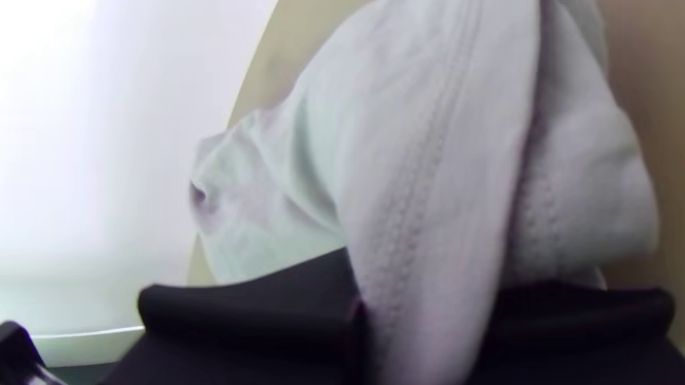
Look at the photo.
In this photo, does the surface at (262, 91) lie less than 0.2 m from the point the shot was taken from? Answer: no
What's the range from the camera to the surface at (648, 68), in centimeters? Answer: approx. 8.4 cm
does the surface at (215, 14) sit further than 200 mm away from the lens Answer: yes
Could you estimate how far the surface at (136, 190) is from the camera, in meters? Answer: approx. 0.571 m
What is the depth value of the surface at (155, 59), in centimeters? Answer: approx. 39.6 cm
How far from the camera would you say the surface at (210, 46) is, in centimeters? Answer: approx. 41.8 cm
